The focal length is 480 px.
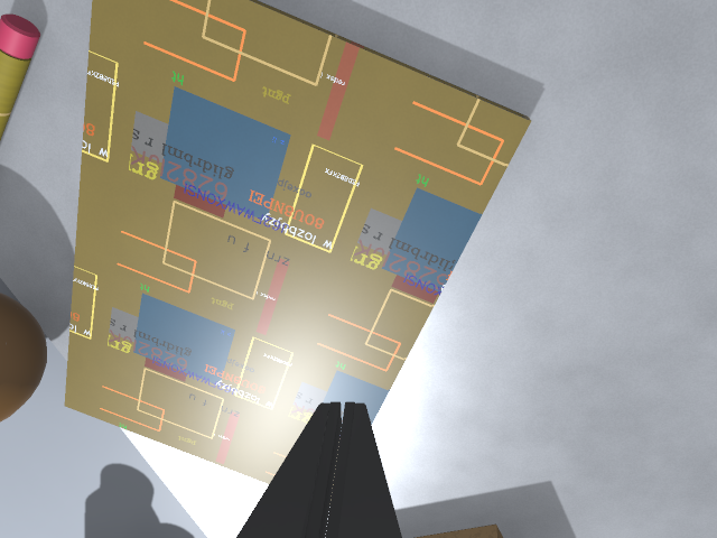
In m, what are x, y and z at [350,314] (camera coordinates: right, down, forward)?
(-0.003, 0.019, 0.203)

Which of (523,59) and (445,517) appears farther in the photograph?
(445,517)

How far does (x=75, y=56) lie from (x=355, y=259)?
12.8 centimetres

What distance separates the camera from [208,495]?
11.47 inches

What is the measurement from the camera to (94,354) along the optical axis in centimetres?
24.0

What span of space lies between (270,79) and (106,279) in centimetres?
11.8

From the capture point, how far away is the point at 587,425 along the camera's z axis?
0.719 feet

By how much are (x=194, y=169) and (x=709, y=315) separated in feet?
0.68

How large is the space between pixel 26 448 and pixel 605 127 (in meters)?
0.36

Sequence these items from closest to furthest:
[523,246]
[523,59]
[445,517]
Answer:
[523,59] → [523,246] → [445,517]

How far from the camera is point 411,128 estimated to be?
6.45 inches

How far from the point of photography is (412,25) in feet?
0.52

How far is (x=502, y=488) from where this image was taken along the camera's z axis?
247 mm

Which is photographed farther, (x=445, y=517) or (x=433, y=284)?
(x=445, y=517)

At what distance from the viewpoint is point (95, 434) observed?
0.938ft

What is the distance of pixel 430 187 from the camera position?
172mm

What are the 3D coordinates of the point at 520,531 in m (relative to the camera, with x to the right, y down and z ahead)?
(0.088, 0.142, 0.259)
